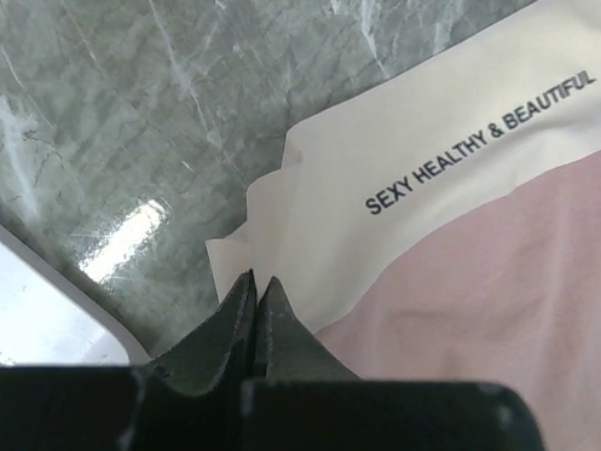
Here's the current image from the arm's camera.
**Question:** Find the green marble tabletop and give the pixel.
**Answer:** (114, 81)

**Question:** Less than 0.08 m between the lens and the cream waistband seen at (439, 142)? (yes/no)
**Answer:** no

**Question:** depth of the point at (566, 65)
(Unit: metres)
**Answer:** 0.214 m

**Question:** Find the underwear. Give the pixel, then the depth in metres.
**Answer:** (525, 335), 0.211 m

